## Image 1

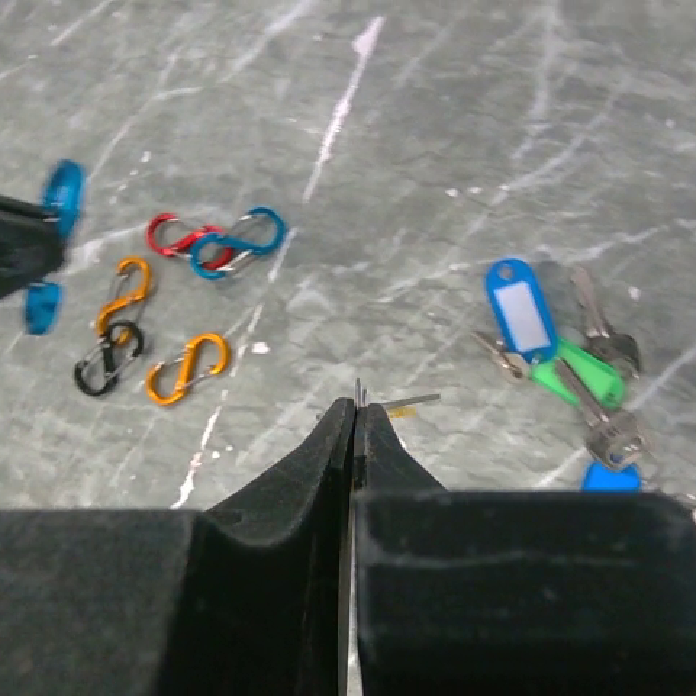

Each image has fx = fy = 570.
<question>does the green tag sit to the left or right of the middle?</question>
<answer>right</answer>
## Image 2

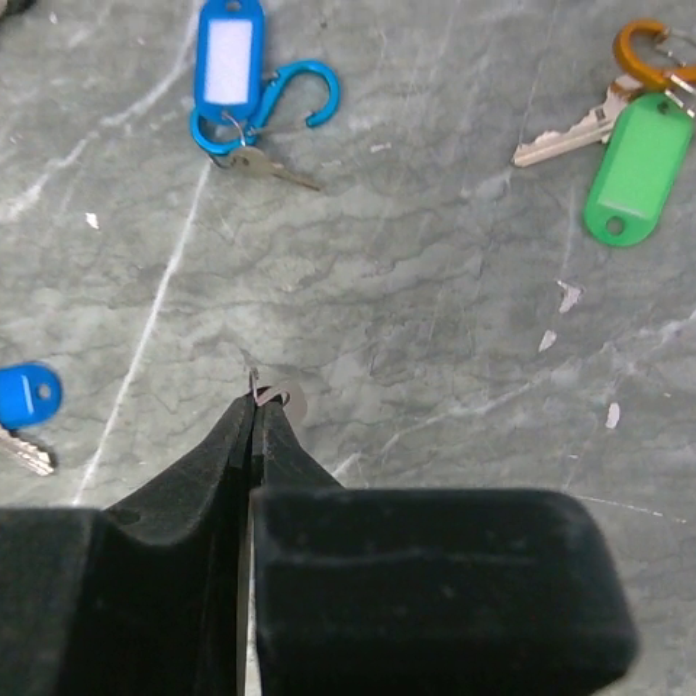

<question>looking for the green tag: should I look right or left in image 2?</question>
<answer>right</answer>
